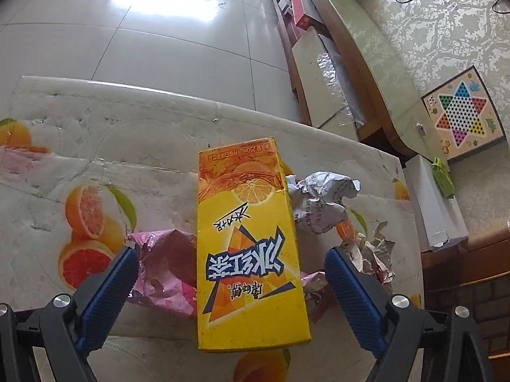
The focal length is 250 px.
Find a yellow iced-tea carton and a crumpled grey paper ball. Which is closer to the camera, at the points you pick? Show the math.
Yellow iced-tea carton: pixel (251, 251), depth ≈ 12.5 cm
Crumpled grey paper ball: pixel (318, 202), depth ≈ 17.1 cm
Compare the depths: 12.5 < 17.1
Answer: yellow iced-tea carton
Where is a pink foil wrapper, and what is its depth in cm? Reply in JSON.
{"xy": [164, 275], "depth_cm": 13.6}
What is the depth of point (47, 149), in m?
0.155
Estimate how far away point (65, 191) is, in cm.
15.2
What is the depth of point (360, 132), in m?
0.647
